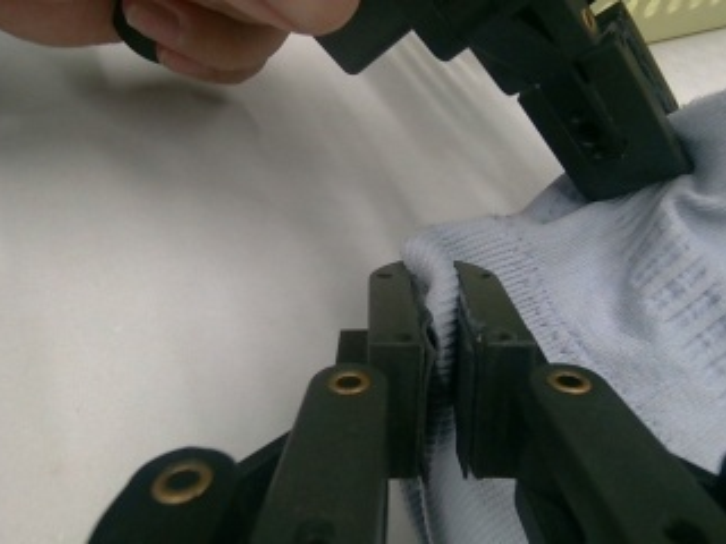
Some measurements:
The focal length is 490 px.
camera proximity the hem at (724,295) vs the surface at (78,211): The hem at (724,295).
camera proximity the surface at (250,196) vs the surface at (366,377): The surface at (366,377).
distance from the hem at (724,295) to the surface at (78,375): 0.146 metres.
